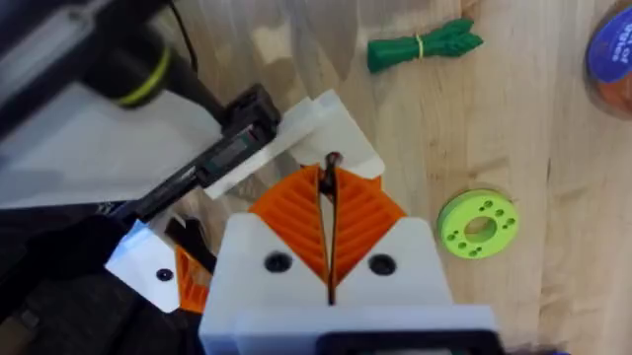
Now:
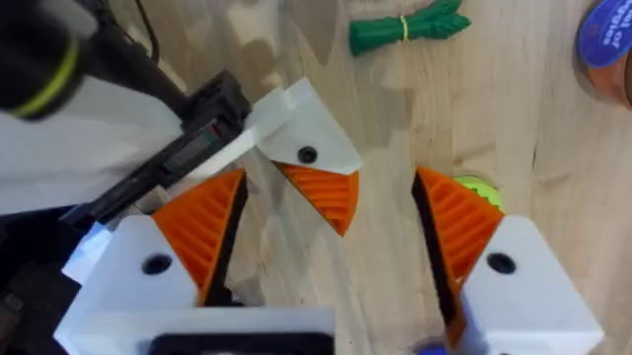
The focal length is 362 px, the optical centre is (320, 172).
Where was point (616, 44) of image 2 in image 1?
[625, 60]
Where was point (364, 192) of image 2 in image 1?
hidden
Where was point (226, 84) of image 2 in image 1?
[261, 94]
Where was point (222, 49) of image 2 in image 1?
[248, 67]
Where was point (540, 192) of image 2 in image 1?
[555, 206]
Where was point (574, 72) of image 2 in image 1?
[585, 88]
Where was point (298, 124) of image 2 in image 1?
[326, 131]
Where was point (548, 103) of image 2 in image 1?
[560, 117]
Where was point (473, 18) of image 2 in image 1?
[485, 37]
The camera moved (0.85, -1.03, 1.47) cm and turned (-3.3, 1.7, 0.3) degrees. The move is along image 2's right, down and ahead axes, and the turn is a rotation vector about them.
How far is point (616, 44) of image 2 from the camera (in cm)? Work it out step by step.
Same point in image 1: (625, 60)
Lens distortion: small
Without the rotation = (625, 60) rotated by (3.3, -1.7, -0.3) degrees = (612, 38)
Disparity in y = 38 - 44 = -6 px, too small to triangulate
Estimated depth ≈ 28.9 cm
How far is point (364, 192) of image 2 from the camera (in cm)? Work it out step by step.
Same point in image 1: hidden, so can't triangulate
Estimated depth ≈ 41.9 cm
